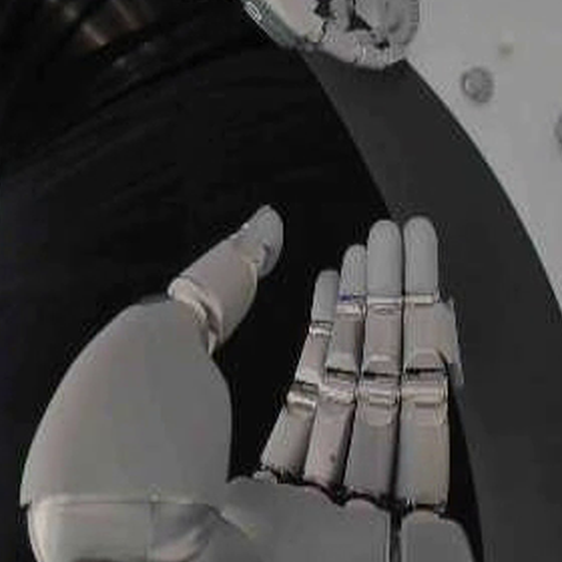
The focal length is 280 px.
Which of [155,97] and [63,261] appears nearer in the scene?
[63,261]

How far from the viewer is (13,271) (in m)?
0.882

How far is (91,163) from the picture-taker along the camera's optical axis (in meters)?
1.066

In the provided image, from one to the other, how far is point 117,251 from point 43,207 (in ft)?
2.086

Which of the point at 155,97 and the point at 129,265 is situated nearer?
the point at 129,265

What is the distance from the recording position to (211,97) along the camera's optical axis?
112.5 centimetres

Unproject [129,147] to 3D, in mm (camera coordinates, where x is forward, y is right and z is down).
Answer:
(1059, -647, -493)

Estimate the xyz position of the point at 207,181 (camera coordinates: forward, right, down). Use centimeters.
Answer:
(91.8, -24.7, -28.0)

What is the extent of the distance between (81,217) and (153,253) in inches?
17.46

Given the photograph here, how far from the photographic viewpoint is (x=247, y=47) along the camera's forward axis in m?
1.294

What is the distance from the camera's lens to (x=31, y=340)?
74.1 centimetres

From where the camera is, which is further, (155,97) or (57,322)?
(155,97)

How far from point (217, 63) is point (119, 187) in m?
0.737

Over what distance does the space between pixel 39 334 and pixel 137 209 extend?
1.735ft

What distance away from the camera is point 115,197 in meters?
0.947

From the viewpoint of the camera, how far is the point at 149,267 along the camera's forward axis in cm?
80.3

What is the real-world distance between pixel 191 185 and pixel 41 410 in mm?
810

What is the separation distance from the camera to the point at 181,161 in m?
0.974

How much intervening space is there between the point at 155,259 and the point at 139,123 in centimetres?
68.2

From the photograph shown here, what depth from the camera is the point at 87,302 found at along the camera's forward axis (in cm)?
77.8

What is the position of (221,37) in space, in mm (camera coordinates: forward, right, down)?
(1269, -277, -1059)
